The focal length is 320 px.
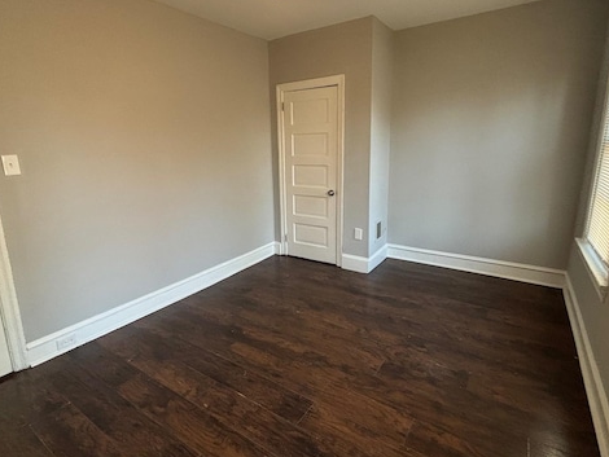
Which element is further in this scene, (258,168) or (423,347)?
(258,168)

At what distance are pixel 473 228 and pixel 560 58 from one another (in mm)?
1652

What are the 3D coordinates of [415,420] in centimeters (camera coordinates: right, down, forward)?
(56, 98, 174)

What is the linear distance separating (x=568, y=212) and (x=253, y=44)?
11.5ft

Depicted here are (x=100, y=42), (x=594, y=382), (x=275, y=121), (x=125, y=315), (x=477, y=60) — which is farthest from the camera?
(x=275, y=121)

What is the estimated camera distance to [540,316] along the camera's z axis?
269 cm

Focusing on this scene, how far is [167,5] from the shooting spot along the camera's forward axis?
2.56 metres

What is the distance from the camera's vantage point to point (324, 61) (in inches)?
130

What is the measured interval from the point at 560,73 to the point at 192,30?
322 centimetres

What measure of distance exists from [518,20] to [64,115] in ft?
12.3

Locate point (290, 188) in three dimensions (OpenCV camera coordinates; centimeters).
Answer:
(-18, -50, 392)

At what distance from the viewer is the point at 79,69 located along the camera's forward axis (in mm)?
2106

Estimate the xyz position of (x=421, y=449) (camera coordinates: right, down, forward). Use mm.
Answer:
(537, 1020, 1574)

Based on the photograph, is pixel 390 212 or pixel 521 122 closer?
pixel 521 122

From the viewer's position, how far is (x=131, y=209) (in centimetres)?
257

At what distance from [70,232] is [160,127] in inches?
42.1

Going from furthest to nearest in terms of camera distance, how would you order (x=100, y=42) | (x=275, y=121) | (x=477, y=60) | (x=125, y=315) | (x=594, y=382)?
(x=275, y=121) → (x=477, y=60) → (x=125, y=315) → (x=100, y=42) → (x=594, y=382)

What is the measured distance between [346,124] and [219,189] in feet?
4.84

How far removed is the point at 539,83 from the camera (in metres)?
2.91

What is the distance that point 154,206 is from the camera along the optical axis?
2.73m

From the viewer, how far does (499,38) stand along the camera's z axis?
299 centimetres

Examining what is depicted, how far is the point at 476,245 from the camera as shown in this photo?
351cm

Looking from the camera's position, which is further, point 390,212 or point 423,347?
point 390,212
